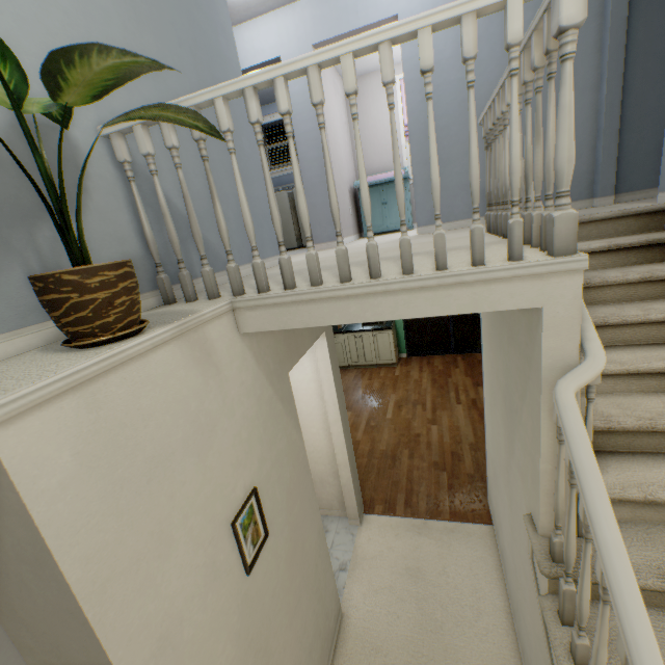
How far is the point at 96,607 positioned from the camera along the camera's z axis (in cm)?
86

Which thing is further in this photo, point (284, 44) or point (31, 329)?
point (284, 44)

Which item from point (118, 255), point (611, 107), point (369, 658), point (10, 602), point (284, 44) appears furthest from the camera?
point (284, 44)

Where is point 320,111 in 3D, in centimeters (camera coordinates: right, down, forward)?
(-4, -81, 122)

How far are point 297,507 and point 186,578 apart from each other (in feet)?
3.13

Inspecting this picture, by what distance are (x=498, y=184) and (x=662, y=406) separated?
1.47m

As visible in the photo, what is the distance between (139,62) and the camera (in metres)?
0.80

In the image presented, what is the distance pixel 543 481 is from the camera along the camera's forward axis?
4.66ft

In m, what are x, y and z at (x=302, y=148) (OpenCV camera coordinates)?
(-0.35, -2.15, 3.88)

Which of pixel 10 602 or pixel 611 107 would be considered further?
pixel 611 107

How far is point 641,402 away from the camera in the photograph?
5.64 feet

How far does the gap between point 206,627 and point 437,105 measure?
14.2ft

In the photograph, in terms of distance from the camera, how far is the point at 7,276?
1.10 meters

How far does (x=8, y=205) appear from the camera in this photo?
1117 mm

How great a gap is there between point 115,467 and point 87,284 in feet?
1.72

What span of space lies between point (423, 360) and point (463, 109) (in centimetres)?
464

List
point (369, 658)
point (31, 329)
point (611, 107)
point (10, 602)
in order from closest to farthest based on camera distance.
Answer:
point (10, 602)
point (31, 329)
point (369, 658)
point (611, 107)

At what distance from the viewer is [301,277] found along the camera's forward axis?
1.81m

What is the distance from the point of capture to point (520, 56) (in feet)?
4.57

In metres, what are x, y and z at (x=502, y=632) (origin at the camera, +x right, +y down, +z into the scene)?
(1.21, 2.13, 2.36)

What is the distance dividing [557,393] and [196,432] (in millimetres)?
1314

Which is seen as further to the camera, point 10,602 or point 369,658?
point 369,658

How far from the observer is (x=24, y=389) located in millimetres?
740
